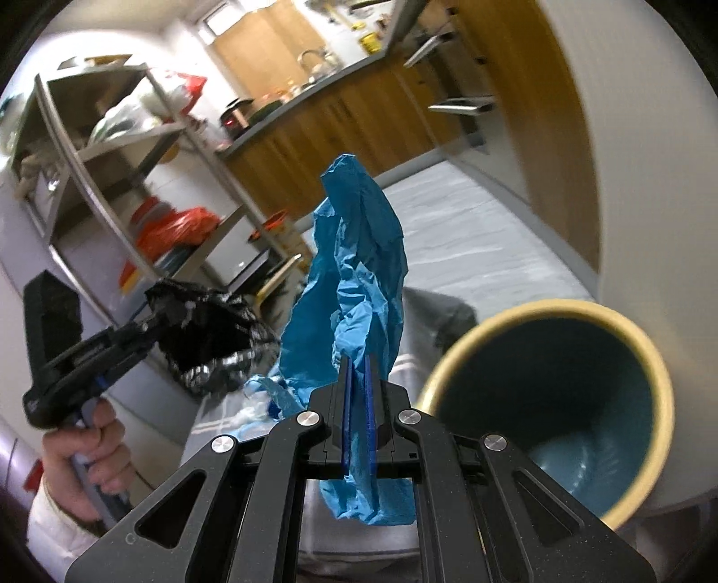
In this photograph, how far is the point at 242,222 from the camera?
144.4 cm

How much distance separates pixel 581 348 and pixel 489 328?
0.404 ft

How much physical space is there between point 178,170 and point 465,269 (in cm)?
143.6

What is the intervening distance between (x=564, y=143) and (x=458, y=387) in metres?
0.42

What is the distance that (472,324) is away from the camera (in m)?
0.51

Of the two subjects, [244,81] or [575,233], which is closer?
[575,233]

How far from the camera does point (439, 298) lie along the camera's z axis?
48.0cm

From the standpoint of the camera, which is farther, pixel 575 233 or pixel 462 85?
pixel 462 85

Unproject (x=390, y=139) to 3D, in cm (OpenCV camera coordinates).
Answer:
(18.2, -92.8, 144.2)

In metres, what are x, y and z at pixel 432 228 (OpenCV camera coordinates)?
(0.282, -0.263, 1.014)

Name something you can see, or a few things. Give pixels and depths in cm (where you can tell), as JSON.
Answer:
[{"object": "metal shelf rack", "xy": [116, 178]}, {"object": "crumpled blue wrapper", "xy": [355, 268], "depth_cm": 15.8}]

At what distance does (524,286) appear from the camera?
0.59m

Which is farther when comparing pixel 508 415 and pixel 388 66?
pixel 388 66

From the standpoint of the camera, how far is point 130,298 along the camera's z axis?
54.3cm

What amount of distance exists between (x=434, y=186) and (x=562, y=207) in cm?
94.0

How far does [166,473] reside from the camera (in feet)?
1.81

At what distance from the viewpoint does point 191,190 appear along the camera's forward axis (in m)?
1.19

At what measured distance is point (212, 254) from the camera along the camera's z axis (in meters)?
1.16
